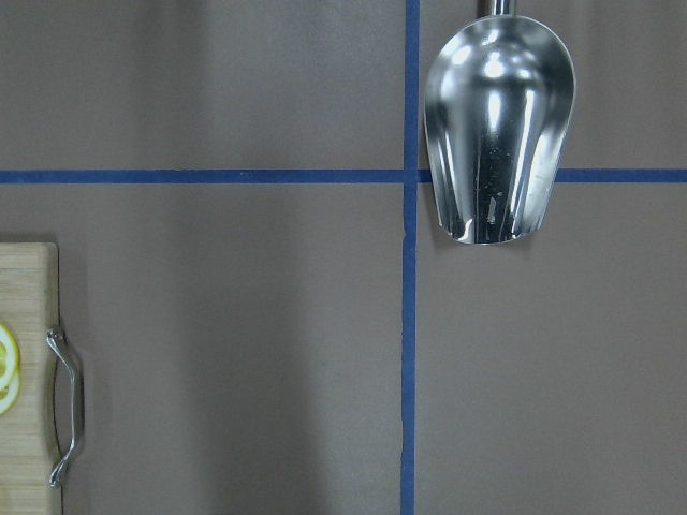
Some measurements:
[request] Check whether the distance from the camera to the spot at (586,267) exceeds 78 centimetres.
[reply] no
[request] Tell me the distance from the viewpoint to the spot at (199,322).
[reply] 37.0 centimetres
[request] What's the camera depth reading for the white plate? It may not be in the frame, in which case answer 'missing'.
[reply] missing
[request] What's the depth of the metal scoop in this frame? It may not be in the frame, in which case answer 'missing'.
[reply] 33.1 centimetres
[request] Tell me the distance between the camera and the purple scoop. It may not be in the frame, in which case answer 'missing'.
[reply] missing
